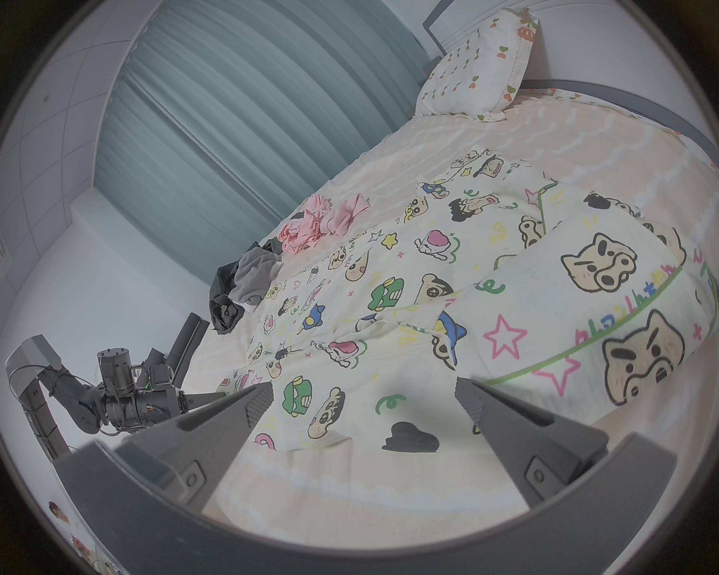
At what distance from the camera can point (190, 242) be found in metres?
1.75

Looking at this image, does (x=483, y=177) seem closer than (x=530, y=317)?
No

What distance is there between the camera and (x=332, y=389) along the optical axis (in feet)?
0.56

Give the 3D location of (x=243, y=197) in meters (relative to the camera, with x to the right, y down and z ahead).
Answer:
(-1.014, -0.794, 1.460)

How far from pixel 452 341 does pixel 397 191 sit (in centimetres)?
34.5

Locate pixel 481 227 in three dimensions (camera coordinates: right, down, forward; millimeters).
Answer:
(130, -64, 181)

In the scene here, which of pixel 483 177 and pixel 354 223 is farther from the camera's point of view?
pixel 354 223

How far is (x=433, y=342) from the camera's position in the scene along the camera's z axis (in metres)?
0.13

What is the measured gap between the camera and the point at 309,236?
483 millimetres

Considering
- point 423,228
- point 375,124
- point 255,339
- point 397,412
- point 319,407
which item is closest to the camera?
point 397,412

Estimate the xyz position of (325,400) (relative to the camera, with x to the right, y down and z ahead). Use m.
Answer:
(-0.031, 0.107, 0.166)

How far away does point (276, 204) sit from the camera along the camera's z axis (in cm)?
153.6

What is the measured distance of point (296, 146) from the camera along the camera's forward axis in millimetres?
1207

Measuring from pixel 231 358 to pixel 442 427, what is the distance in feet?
1.69

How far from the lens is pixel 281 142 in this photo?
1.17 m

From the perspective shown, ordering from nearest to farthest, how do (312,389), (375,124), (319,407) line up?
(319,407), (312,389), (375,124)

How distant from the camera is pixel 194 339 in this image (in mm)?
1871

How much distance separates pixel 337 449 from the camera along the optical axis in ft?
0.46

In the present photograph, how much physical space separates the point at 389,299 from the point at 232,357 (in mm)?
454

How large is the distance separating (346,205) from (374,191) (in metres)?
0.08

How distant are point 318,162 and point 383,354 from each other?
5.126 feet

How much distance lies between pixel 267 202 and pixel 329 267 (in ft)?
5.11

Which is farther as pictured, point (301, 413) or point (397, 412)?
point (301, 413)
